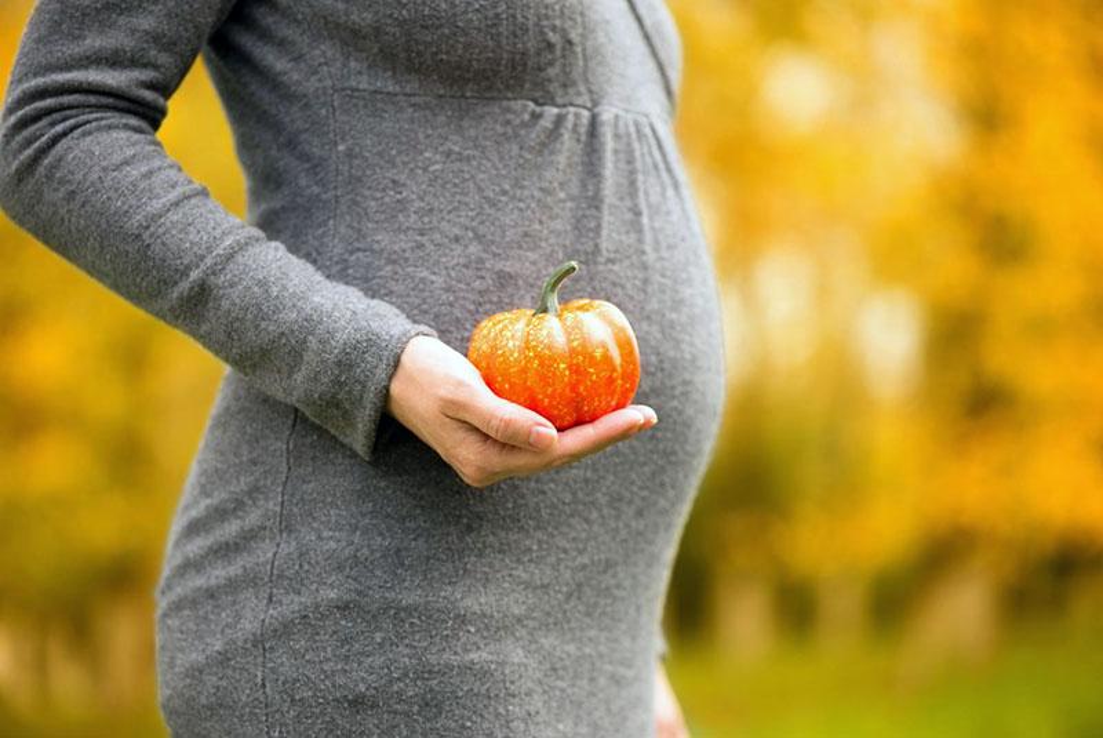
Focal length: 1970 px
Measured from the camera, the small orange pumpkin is 1.1 m away.
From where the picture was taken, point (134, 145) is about 1.2 m away.
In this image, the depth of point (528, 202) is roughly 1.2 m.
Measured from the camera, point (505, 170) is 1.2 m away.
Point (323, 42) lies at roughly 1.2 m from the camera.
